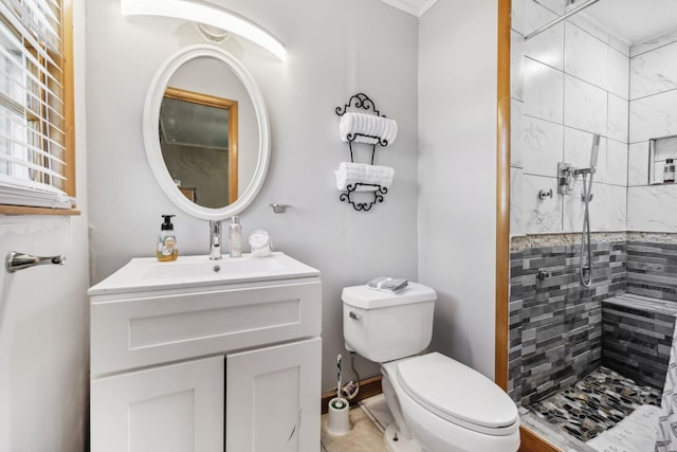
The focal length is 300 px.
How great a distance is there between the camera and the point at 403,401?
46.4 inches

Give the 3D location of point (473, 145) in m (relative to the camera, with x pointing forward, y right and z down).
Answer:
(1.55, 0.71, -0.42)

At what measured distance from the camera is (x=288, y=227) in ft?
5.04

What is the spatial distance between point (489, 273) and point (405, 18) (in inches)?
64.2

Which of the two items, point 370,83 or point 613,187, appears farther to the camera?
point 613,187

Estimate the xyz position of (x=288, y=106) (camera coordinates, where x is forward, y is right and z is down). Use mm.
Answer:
(1535, -261, -620)

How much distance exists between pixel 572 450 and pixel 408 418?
0.71 metres

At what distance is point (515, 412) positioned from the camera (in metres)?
1.01

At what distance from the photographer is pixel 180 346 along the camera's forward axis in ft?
2.85

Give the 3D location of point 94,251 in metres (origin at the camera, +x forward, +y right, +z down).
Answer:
(1.18, -0.97, 0.10)

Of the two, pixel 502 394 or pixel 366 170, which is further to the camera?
pixel 366 170

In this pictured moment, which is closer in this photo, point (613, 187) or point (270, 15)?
point (270, 15)

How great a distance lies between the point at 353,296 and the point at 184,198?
35.2 inches

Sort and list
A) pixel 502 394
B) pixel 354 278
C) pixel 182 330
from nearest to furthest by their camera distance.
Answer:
pixel 182 330 → pixel 502 394 → pixel 354 278

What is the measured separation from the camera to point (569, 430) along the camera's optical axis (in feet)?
4.78

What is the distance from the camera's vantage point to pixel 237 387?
3.09ft

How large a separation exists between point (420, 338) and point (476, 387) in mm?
357

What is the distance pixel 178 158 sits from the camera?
1.32 metres

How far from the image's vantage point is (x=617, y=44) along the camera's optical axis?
6.81 ft

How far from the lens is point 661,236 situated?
2.02m

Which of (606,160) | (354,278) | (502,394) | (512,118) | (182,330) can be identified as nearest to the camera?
(182,330)

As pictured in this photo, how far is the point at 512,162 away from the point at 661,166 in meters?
1.51

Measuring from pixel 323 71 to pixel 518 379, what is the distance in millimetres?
1893
